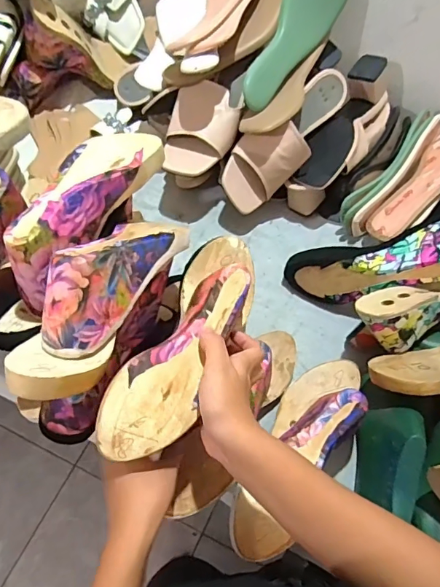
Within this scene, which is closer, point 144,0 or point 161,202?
point 161,202

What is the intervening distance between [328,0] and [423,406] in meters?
0.573

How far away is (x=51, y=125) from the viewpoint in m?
0.812

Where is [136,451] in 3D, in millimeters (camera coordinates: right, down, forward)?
(-70, 132, 369)

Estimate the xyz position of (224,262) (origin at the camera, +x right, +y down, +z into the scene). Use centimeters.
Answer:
(0.6, -3.5, 53.6)

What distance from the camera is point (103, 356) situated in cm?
41.1

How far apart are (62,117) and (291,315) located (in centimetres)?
52.6

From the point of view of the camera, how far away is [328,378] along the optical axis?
1.964ft

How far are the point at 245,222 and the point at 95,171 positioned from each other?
1.061 feet

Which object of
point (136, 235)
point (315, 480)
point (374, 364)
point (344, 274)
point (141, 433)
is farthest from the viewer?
point (344, 274)

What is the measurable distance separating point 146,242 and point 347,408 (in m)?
0.280

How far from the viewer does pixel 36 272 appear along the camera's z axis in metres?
0.436

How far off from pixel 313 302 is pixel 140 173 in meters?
0.318

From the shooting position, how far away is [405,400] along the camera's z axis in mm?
561

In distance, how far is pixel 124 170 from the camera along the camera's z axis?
48.1 cm

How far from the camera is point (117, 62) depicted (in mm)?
875

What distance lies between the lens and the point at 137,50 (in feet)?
2.920

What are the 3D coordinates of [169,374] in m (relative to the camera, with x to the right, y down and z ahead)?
(-0.044, 0.071, 0.390)

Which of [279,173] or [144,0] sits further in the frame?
[144,0]

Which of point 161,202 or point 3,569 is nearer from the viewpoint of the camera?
point 161,202

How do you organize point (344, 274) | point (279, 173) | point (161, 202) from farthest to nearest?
point (161, 202)
point (279, 173)
point (344, 274)

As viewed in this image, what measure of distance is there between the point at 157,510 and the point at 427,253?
1.481ft

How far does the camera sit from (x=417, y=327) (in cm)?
57.2
